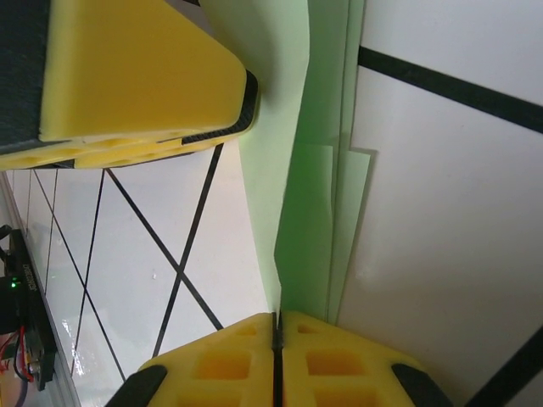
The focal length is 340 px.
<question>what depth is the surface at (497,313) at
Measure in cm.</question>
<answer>about 6.1 cm</answer>
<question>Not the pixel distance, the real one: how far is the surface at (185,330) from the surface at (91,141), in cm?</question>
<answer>about 10.0 cm</answer>
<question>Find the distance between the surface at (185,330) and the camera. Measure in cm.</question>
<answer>about 14.2 cm</answer>
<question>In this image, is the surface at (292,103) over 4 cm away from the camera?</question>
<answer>yes</answer>
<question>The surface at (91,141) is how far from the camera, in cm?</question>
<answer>about 6.6 cm</answer>
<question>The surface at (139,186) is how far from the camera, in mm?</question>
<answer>about 167 mm</answer>
